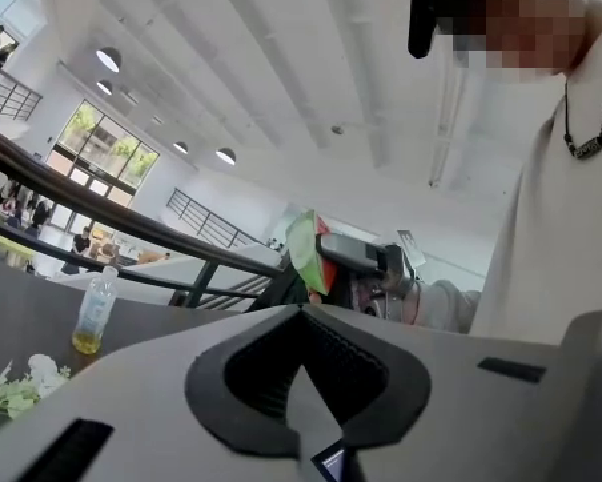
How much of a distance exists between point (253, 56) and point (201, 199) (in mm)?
4557

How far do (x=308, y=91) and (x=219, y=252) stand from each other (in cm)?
326.5

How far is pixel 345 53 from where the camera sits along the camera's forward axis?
1653mm

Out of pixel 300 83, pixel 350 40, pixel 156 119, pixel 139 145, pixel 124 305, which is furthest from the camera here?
pixel 139 145

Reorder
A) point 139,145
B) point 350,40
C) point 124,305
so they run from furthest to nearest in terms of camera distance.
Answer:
point 139,145 → point 350,40 → point 124,305

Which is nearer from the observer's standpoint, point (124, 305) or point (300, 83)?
point (124, 305)

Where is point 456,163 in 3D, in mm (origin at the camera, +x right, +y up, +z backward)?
(2272, 1053, -2353)

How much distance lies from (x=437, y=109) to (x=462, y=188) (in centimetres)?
172.0

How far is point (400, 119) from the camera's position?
2421 mm

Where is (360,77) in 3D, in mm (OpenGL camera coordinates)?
(766, 2037, -1982)

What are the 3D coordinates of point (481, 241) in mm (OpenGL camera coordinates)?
(2886, -119, -2631)

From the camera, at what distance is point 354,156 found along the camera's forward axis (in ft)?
12.879

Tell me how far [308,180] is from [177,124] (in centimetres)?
447.5

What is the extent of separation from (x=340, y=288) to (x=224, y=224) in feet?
17.791

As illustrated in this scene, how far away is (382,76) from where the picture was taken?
6.270 feet

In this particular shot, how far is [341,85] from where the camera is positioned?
7.951ft

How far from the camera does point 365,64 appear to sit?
6.094 feet

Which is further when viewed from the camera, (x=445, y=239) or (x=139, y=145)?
(x=139, y=145)

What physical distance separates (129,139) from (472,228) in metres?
9.002

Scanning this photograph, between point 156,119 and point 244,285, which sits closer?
point 244,285

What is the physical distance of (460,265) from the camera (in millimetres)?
2749

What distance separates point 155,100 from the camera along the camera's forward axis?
398.2 cm

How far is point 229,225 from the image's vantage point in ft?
16.846
